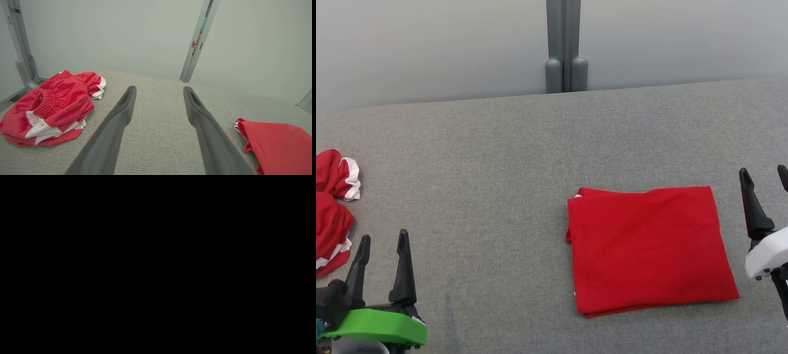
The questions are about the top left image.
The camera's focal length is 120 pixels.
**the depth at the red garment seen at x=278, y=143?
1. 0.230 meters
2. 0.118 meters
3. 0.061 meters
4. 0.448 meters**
1.

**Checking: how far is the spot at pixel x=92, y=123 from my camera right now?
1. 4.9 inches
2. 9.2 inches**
2.

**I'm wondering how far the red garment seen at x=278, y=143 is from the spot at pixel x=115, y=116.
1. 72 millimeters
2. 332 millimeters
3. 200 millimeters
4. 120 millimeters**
2.

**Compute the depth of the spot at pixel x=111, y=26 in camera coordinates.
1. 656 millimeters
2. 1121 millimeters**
1.

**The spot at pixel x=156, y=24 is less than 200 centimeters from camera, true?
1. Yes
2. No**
1.

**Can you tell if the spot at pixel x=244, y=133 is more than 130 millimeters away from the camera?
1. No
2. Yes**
2.

